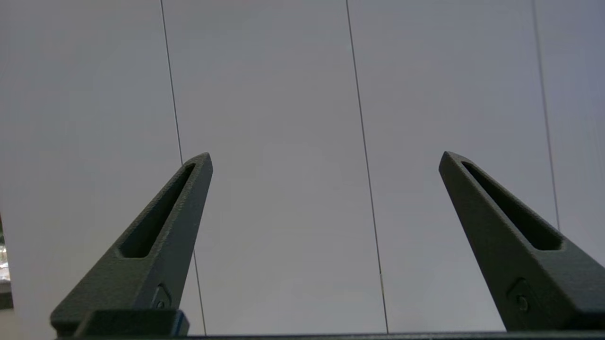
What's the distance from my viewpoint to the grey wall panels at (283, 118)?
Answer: 58.2cm
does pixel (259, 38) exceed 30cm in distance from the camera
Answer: yes
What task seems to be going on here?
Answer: No clear task; the gripper looks open and empty.
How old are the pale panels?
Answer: Can't tell from the photo.
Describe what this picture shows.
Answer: Two dark gripper fingers stand apart in front of a plain, pale grey surface divided by thin, nearly vertical lines.
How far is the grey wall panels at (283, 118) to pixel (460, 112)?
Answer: 34.6cm
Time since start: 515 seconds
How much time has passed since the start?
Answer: 515 seconds have passed since the start.
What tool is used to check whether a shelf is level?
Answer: A spirit level.
